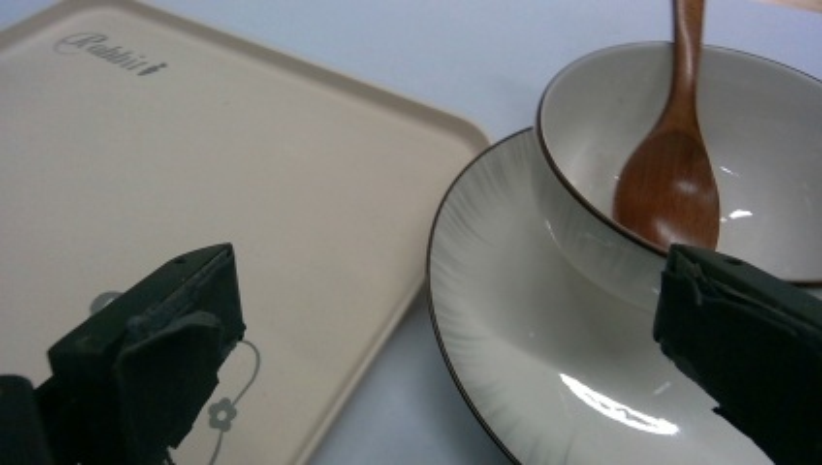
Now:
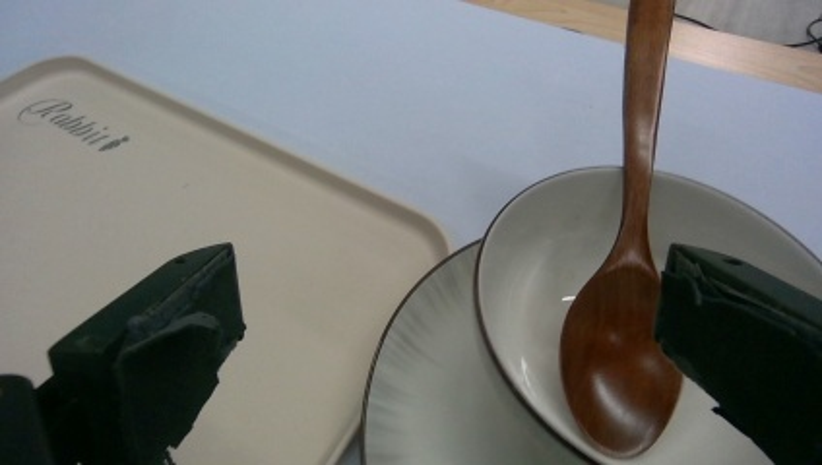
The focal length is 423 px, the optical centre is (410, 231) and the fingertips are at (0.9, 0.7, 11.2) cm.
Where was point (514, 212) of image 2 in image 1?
[562, 87]
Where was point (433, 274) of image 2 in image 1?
[478, 161]
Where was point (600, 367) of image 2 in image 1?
[658, 215]
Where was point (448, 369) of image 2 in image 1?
[500, 247]
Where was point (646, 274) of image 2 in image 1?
[693, 138]
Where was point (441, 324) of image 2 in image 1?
[490, 208]
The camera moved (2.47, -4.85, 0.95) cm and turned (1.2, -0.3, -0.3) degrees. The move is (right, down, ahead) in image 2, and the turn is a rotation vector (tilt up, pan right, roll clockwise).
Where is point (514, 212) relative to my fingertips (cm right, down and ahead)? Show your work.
Same point in image 1: (562, 87)
Lens distortion: small
Without the rotation = (562, 87) rotated by (-1.2, 0.3, 0.3) degrees = (564, 97)
Disparity in y = 97 − 212 = -115 px
Pixels from centre = 97 − 231 = -134 px
Depth = (focal length × move down − pixels from centre × move ahead) / disparity = (423 × (-4.85) − (-134) × 0.95) / (-115) = (-2051.55 − (-127.3)) / (-115) = -1924.25 / (-115) = 16.7 cm
Right of the camera = (x − centre x) × depth / focal length = (514 − 410) × 16.7 / 423 = 4.1 cm
Down from the camera = (y − centre y) × depth / focal length = (212 − 231) × 16.7 / 423 = -0.8 cm
From the fingertips = (right, down, depth) − fingertips = (4.1, -0.8, 16.7) − (0.9, 0.7, 11.2) = (3.2, -1.5, 5.5) cm
Is that point where the fingertips would close? no
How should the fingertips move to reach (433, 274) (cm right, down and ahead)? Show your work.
Same point in image 1: (478, 161)
Lens distortion: small
Without the rotation = (478, 161) rotated by (-1.2, 0.3, 0.3) degrees = (480, 170)
Disparity in y = 170 − 274 = -104 px
Pixels from centre = 170 − 231 = -61 px
Depth = (focal length × move down − pixels from centre × move ahead) / disparity = (423 × (-4.85) − (-61) × 0.95) / (-104) = (-2051.55 − (-57.95)) / (-104) = -1993.6 / (-104) = 19.2 cm
Right of the camera = (x − centre x) × depth / focal length = (433 − 410) × 19.2 / 423 = 1.0 cm
Down from the camera = (y − centre y) × depth / focal length = (274 − 231) × 19.2 / 423 = 2.0 cm
From the fingertips = (right, down, depth) − fingertips = (1.0, 2.0, 19.2) − (0.9, 0.7, 11.2) = (0.1, 1.3, 8.0) cm
Is that point where the fingertips would close? no
